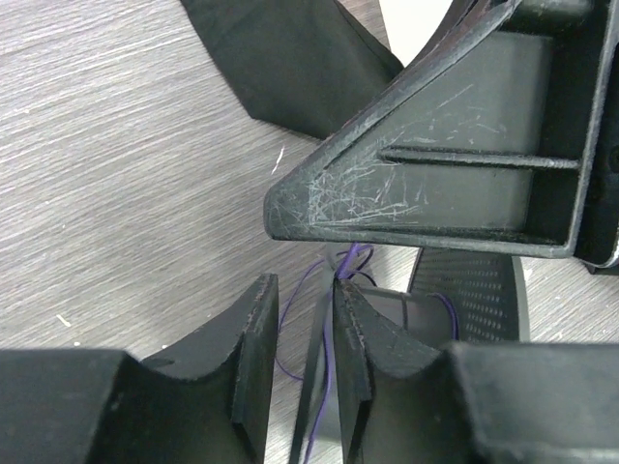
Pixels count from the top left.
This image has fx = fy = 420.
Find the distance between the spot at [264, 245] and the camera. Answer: around 12.4 in
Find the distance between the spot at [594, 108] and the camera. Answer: around 3.9 in
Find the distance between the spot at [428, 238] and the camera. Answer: around 4.4 in
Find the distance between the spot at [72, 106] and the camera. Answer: around 11.5 in
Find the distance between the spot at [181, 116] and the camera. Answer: around 12.2 in
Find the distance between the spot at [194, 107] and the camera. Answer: around 12.3 in
